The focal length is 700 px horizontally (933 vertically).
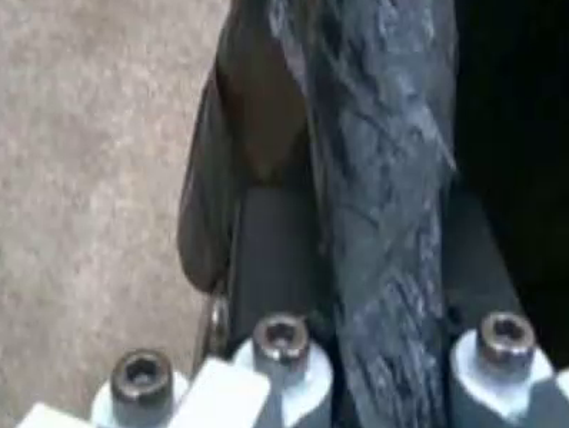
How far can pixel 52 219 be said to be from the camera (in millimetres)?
491

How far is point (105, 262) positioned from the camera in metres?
0.492

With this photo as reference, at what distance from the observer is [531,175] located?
8.29 inches

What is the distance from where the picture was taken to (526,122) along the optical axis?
20.1cm

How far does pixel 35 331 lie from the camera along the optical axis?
1.466 ft

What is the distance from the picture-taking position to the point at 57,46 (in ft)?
1.864

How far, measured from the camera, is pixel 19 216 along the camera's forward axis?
0.480m

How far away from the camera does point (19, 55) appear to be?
1.791ft

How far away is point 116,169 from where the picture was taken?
53.5 cm
